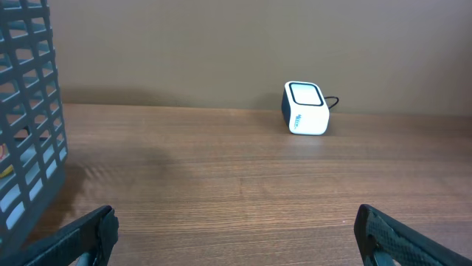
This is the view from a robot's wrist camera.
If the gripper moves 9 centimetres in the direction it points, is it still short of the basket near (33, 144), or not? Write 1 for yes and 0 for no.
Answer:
1
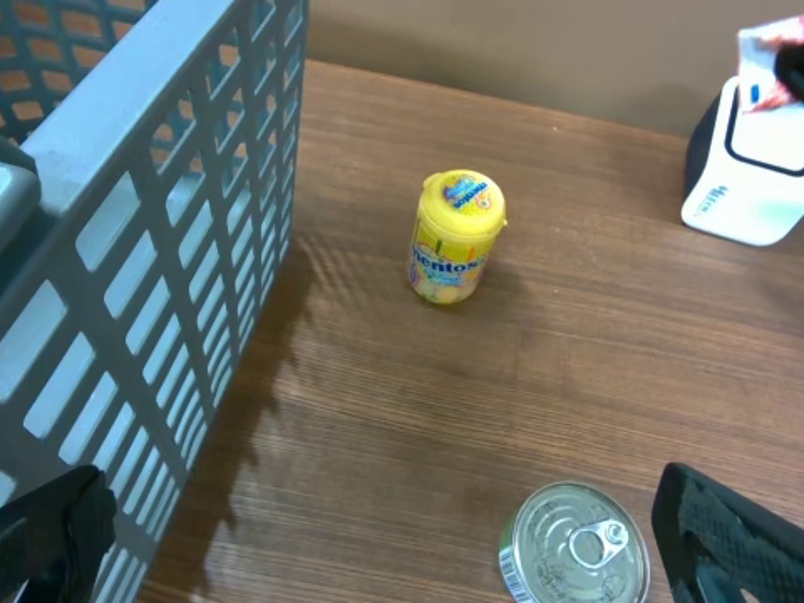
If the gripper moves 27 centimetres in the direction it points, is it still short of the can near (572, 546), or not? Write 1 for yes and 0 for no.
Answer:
0
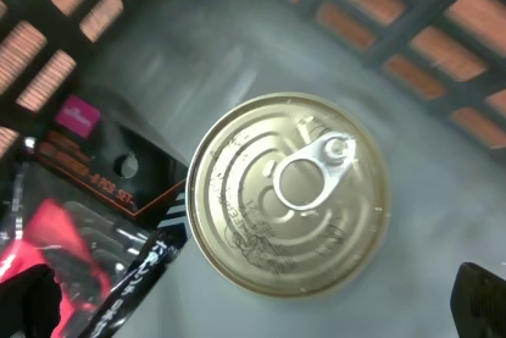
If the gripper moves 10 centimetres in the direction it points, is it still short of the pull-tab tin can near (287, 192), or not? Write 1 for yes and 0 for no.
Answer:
0
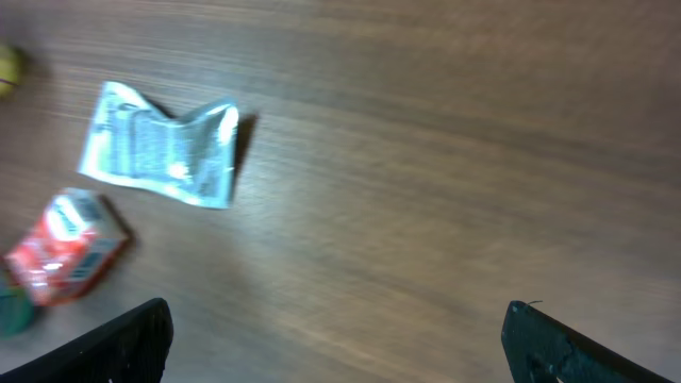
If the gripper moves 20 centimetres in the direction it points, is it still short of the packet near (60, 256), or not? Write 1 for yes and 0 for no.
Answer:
0
